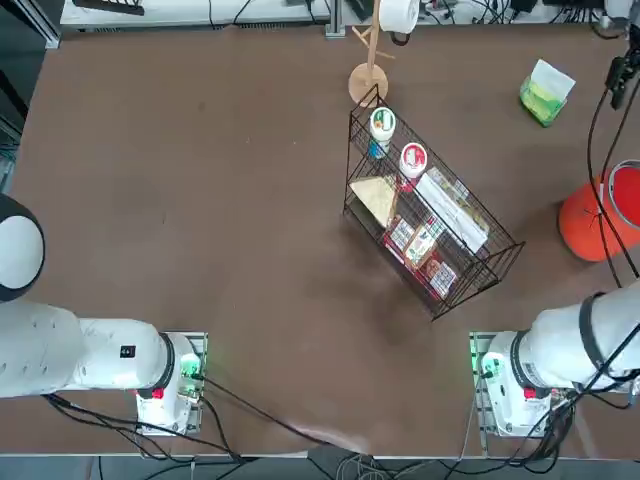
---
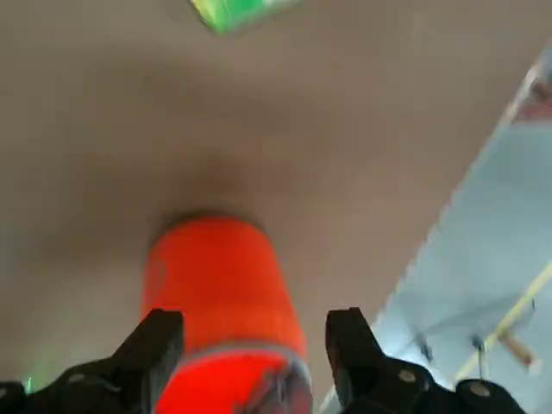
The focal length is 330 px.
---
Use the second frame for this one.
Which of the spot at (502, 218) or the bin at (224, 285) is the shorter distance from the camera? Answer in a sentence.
Comparing the spot at (502, 218) with the bin at (224, 285), the nearer to the camera is the bin at (224, 285).

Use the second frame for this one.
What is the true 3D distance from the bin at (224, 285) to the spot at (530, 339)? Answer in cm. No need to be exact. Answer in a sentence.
The vector from the bin at (224, 285) to the spot at (530, 339) has a length of 303 cm.

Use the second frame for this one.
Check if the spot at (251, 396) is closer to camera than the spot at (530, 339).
Yes.

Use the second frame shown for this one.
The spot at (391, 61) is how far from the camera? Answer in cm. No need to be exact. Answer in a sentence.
The spot at (391, 61) has a depth from the camera of 40 cm.

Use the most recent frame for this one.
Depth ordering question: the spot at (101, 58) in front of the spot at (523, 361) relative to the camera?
Yes.

